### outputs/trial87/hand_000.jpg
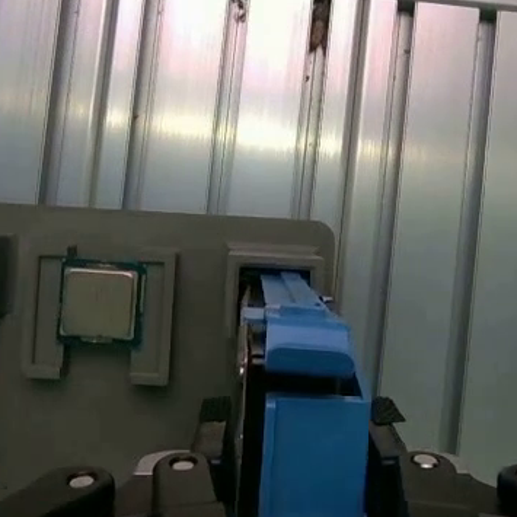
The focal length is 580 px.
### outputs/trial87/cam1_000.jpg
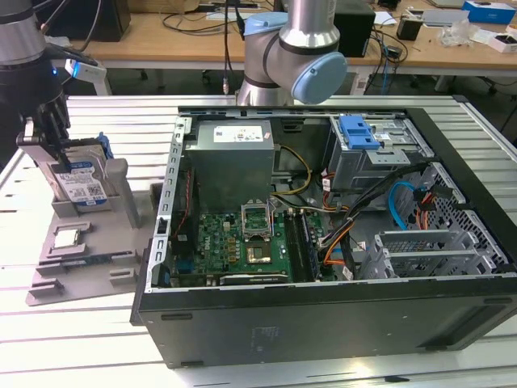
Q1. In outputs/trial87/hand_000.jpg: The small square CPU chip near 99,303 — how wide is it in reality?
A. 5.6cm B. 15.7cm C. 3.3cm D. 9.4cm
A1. C

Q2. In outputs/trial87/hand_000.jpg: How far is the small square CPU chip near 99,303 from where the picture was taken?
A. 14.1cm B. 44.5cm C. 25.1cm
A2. C

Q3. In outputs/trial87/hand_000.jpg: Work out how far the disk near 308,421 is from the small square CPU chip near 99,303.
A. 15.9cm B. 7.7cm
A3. A

